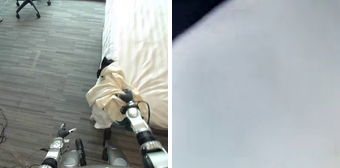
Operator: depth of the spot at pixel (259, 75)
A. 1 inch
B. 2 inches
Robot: B
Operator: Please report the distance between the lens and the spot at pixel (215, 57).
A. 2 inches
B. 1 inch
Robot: A
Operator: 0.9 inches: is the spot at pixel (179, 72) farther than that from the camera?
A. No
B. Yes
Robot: B
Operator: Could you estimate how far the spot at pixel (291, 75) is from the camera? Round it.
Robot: 2 inches
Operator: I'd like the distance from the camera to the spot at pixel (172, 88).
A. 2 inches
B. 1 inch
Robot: A
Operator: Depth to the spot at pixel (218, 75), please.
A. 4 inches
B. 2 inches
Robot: B
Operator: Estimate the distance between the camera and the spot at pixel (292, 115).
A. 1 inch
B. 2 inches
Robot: B
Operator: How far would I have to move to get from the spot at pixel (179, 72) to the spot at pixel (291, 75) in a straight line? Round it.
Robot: 1 inch
